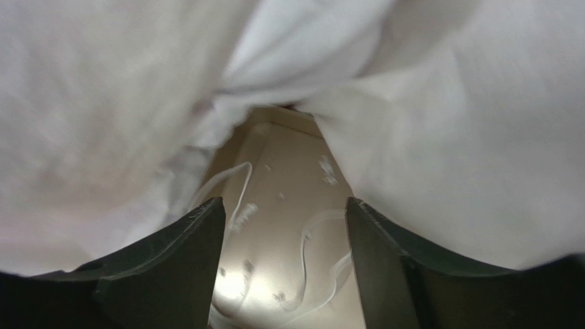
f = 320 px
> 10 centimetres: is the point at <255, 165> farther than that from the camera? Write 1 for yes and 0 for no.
1
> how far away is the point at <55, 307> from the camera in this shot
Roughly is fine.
Around 5 centimetres.
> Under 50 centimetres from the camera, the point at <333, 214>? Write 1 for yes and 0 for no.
1
